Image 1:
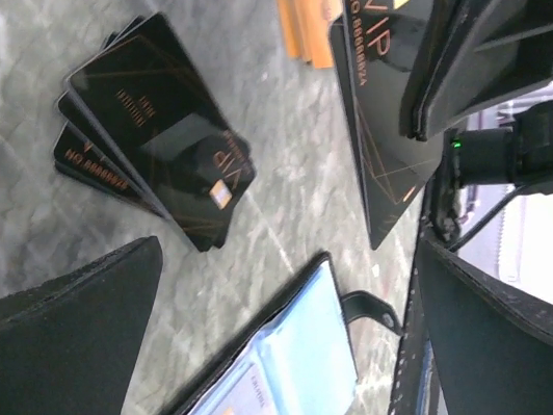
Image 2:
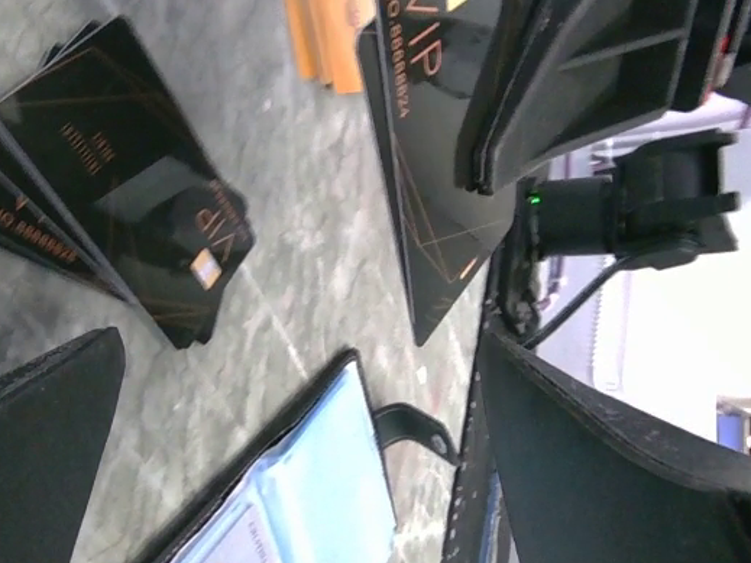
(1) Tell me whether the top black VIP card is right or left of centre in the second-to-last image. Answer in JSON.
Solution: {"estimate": "left"}
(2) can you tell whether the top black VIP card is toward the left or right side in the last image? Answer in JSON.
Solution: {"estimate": "left"}
